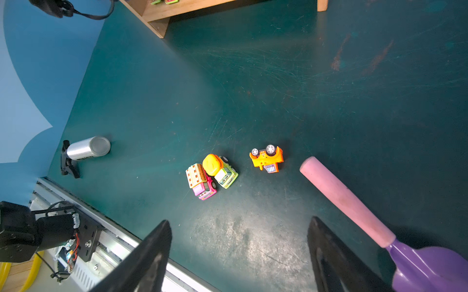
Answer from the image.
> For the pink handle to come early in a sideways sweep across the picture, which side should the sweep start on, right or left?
right
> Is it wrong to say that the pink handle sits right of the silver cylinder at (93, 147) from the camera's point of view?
no
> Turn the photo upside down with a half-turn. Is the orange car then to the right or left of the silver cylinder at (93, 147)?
left
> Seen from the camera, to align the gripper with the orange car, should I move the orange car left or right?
left
